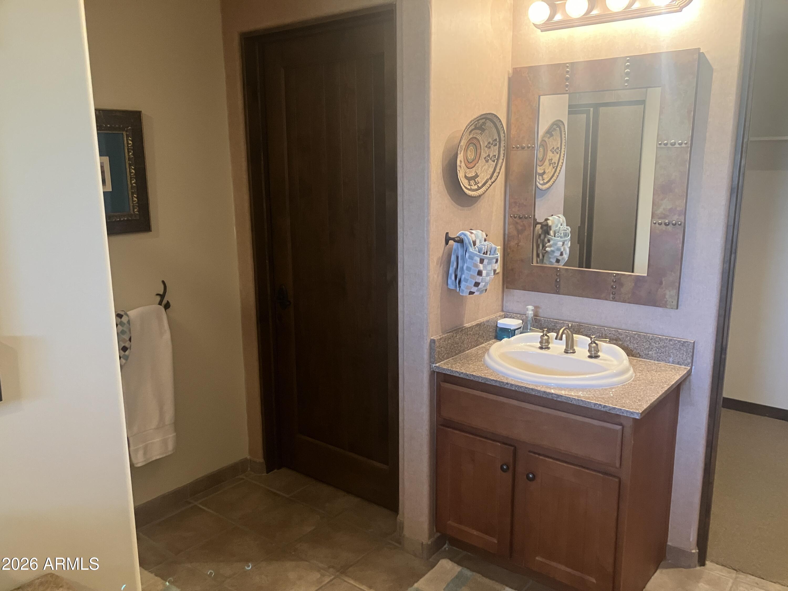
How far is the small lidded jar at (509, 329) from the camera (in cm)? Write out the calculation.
Edge pixels: (496, 329), (521, 329)
Actual size ≈ 11.2 cm
Size in the image = 521 − 496 = 25 px
Focal length ≈ 640 px
Depth = focal length × actual size ÷ size in the image = 640 × 11.2 ÷ 25 = 286.7 cm
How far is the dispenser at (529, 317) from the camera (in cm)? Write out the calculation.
Edge pixels: (530, 305), (526, 332)
Actual size ≈ 11.8 cm
Size in the image = √((530 − 526)² + (332 − 305)²) = 27 px
Depth = focal length × actual size ÷ size in the image = 640 × 11.8 ÷ 27 = 279.7 cm
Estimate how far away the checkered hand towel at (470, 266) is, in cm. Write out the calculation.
Edge pixels: (472, 229), (472, 294)
Actual size ≈ 25.0 cm
Size in the image = 294 − 229 = 65 px
Depth = focal length × actual size ÷ size in the image = 640 × 25.0 ÷ 65 = 246.2 cm
